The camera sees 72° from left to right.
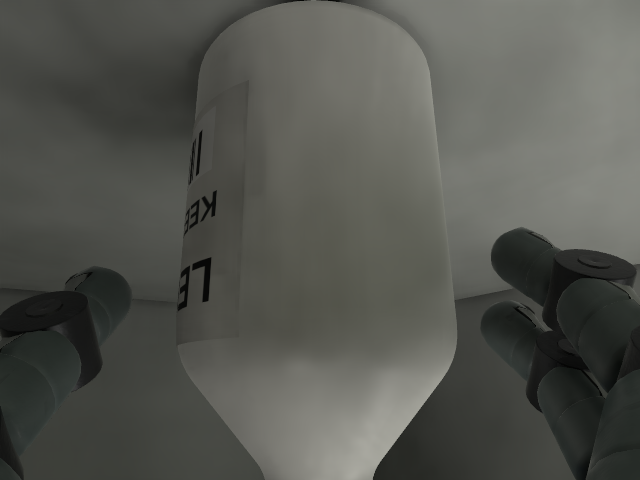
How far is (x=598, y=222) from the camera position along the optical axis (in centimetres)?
30.3

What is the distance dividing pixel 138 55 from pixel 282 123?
0.227ft

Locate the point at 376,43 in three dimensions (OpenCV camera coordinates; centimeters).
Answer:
(1.5, -5.3, 11.9)

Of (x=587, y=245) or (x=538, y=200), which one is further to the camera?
(x=587, y=245)

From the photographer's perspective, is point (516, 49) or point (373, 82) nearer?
point (373, 82)

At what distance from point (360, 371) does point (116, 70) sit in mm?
129

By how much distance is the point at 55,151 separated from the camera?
0.661ft

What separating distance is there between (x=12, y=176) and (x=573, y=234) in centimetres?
36.4

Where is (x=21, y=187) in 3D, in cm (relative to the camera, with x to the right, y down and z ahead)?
(-16.2, -2.9, 23.8)

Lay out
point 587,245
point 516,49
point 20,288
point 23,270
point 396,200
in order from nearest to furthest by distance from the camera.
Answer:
point 396,200 < point 516,49 < point 587,245 < point 23,270 < point 20,288

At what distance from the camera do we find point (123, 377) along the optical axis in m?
0.522

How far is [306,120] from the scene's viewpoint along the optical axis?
107mm

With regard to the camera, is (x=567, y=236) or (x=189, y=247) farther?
(x=567, y=236)

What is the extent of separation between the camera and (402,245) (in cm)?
10.3

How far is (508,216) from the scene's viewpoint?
290mm

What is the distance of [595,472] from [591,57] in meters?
0.142

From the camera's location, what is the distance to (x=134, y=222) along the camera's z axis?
291mm

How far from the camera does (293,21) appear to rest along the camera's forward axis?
11.7 cm

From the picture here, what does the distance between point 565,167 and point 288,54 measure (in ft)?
0.568

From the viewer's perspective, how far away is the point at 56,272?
418 millimetres

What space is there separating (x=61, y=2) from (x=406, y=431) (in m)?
0.639

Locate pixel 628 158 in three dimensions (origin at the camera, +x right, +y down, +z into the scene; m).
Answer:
(0.151, -0.040, 0.215)

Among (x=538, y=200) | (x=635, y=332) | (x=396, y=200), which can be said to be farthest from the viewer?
(x=538, y=200)
